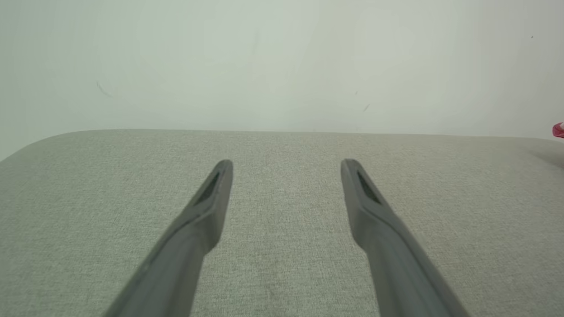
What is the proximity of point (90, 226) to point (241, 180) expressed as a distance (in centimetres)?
14.3

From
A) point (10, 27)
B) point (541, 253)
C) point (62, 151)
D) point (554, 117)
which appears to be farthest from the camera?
point (554, 117)

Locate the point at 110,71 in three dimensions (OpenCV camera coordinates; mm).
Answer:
(-320, -163, 492)

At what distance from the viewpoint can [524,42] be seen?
56.1cm

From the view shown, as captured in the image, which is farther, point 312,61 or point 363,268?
point 312,61

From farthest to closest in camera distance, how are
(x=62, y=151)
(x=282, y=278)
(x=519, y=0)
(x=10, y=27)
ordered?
(x=519, y=0)
(x=10, y=27)
(x=62, y=151)
(x=282, y=278)

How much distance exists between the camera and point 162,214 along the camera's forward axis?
0.826 ft

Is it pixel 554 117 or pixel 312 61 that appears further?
pixel 554 117

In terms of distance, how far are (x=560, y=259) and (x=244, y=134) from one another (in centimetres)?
38.1

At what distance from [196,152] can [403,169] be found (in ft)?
0.873

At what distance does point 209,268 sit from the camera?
20.9cm

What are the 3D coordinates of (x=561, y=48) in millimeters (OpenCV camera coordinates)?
(639, -250, 574)

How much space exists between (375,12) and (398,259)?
21.73 inches

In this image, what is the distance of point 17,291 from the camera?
7.21 inches

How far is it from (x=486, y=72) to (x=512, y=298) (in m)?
0.559

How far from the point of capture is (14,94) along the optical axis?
0.488 metres

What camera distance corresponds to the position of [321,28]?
1.650 feet

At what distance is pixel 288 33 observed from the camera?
50.0 centimetres

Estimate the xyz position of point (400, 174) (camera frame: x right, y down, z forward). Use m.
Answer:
(0.145, 0.020, 0.336)

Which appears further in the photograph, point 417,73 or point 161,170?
point 417,73

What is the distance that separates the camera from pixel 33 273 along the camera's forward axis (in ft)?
0.642

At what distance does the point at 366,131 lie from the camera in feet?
2.043
